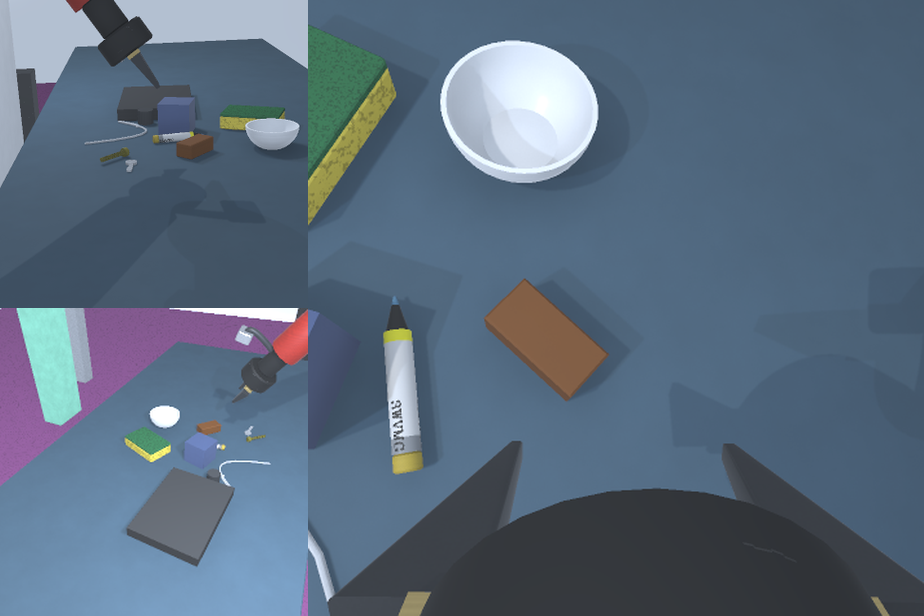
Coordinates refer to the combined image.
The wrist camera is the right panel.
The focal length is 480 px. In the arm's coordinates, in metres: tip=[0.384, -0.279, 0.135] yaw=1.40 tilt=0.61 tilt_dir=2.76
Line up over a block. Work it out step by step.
Block: at (545, 339)
Going straight down, the gripper lands at: (577, 450)
Error right in the image ≈ -0.021 m
Error up in the image ≈ 0.056 m
Image right, in the arm's axes = (cos(yaw), sin(yaw)) = (cos(1.40), sin(1.40)) = (0.170, 0.985)
Image up, in the arm's axes = (-sin(yaw), cos(yaw)) = (-0.985, 0.170)
Move = error right · image right + error up · image up = -0.021 · (0.170, 0.985) + 0.056 · (-0.985, 0.170) = (-0.059, -0.011) m
New position = tip + move = (0.384, -0.279) + (-0.059, -0.011) = (0.325, -0.290) m
Length of the move = √((-0.059)² + (-0.011)²) = 0.060 m
Lined up already (within 0.02 m)? 0.060 ≥ 0.02, so no
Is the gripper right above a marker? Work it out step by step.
Marker: at (402, 393)
Going straight down, the gripper lands at: (577, 450)
Error right in the image ≈ -0.093 m
Error up in the image ≈ 0.028 m
Image right, in the arm's axes = (cos(yaw), sin(yaw)) = (cos(1.40), sin(1.40)) = (0.170, 0.985)
Image up, in the arm's axes = (-sin(yaw), cos(yaw)) = (-0.985, 0.170)
Move = error right · image right + error up · image up = -0.093 · (0.170, 0.985) + 0.028 · (-0.985, 0.170) = (-0.043, -0.087) m
New position = tip + move = (0.384, -0.279) + (-0.043, -0.087) = (0.341, -0.366) m
Length of the move = √((-0.043)² + (-0.087)²) = 0.097 m
Lined up (within 0.02 m)? 0.097 ≥ 0.02, so no
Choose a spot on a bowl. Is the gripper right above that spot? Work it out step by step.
Bowl: at (519, 110)
Going straight down, the gripper lands at: (577, 450)
Error right in the image ≈ -0.043 m
Error up in the image ≈ 0.213 m
Image right, in the arm's axes = (cos(yaw), sin(yaw)) = (cos(1.40), sin(1.40)) = (0.170, 0.985)
Image up, in the arm's axes = (-sin(yaw), cos(yaw)) = (-0.985, 0.170)
Move = error right · image right + error up · image up = -0.043 · (0.170, 0.985) + 0.213 · (-0.985, 0.170) = (-0.217, -0.006) m
New position = tip + move = (0.384, -0.279) + (-0.217, -0.006) = (0.167, -0.285) m
Length of the move = √((-0.217)² + (-0.006)²) = 0.217 m
Lined up (within 0.02 m)? 0.217 ≥ 0.02, so no
